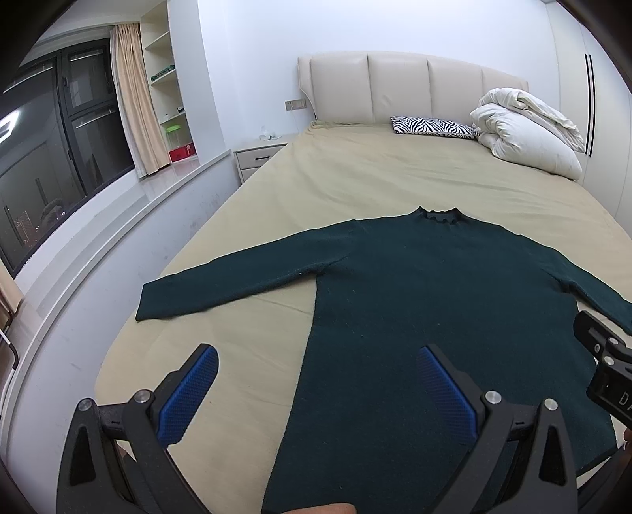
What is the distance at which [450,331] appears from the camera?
28.1cm

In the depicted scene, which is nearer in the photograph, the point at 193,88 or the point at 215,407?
the point at 215,407

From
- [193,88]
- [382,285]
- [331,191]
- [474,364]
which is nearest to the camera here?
[474,364]

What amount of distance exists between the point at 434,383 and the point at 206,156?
2221mm

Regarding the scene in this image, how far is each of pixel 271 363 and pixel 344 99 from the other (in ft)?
6.13

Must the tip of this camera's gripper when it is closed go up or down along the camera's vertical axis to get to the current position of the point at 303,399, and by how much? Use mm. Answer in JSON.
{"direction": "down", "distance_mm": 108}

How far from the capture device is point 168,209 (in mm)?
1178

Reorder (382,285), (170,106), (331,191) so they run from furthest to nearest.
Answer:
(170,106) → (331,191) → (382,285)

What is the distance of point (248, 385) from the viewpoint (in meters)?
0.26

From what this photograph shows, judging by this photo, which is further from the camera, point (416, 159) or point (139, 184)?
point (139, 184)

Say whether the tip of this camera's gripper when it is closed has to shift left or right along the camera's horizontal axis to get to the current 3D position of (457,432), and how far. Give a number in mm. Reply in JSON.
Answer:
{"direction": "right", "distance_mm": 51}

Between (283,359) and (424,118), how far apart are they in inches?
68.77

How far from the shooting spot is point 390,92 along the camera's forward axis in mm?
1338

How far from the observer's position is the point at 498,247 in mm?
384

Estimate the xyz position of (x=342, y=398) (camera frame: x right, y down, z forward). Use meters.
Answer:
(0.030, 0.139, 0.242)

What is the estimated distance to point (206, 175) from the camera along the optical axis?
1.50 metres

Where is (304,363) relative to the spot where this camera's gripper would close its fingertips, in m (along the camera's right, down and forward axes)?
(-0.014, 0.076, 0.150)

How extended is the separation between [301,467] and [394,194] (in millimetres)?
622

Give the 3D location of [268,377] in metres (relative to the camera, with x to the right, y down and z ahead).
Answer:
(-0.059, 0.127, 0.271)

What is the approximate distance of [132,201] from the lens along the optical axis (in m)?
1.22

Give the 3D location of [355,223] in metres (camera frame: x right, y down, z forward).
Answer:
(0.082, -0.103, 0.488)

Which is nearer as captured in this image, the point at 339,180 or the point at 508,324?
the point at 508,324

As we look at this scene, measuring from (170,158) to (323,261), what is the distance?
8.027 feet

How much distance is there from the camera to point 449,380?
2.99 inches

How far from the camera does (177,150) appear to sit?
189.5cm

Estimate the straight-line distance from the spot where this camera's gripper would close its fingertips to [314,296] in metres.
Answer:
0.23

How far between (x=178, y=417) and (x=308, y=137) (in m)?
1.55
